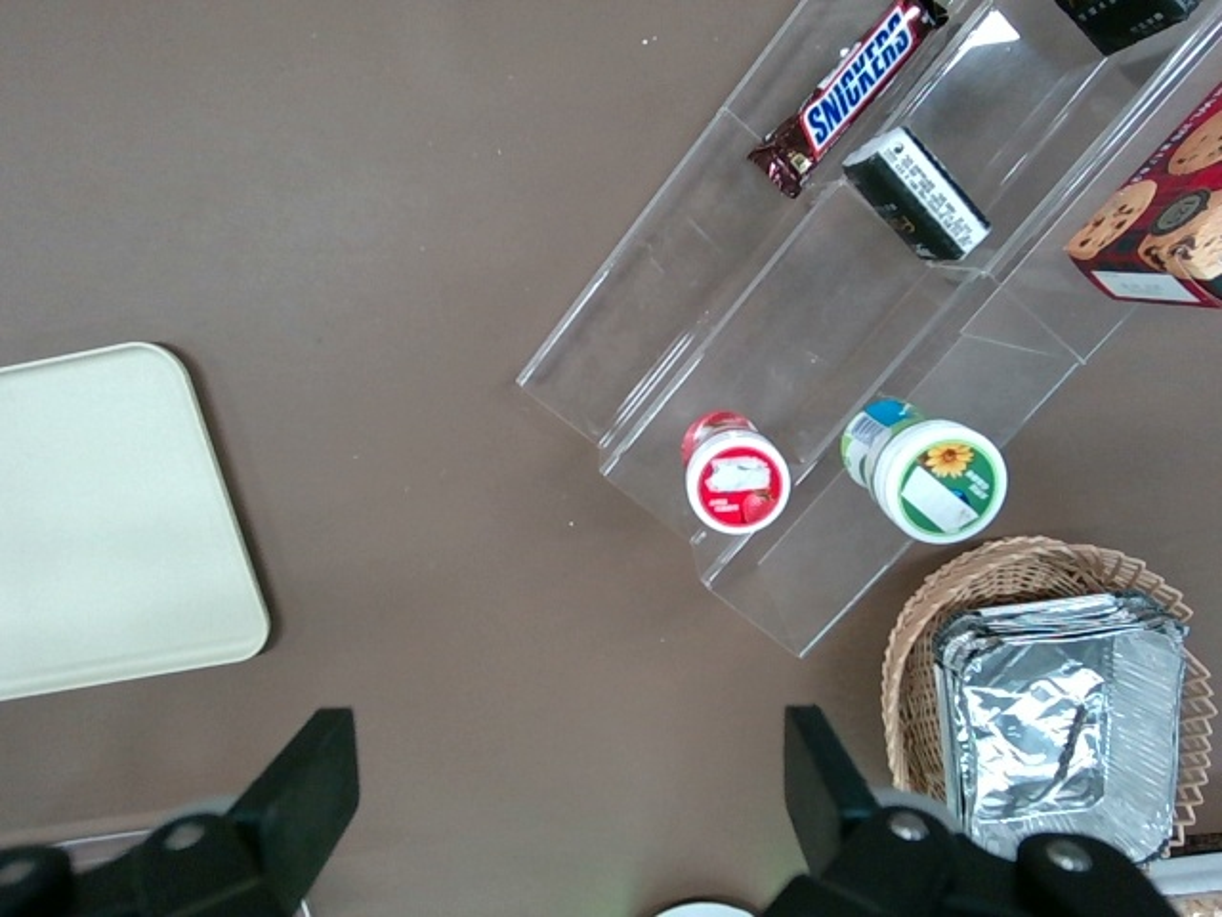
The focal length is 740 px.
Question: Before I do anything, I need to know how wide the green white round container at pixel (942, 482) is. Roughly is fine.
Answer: 5cm

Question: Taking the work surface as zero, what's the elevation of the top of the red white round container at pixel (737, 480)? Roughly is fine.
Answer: 17cm

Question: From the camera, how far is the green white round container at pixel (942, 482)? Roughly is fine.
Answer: 33cm

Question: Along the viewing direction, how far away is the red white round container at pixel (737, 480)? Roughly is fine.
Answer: 39cm

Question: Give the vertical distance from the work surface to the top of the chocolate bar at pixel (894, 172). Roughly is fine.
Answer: 14cm

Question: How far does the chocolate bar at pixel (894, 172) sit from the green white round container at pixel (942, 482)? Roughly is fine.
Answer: 17cm

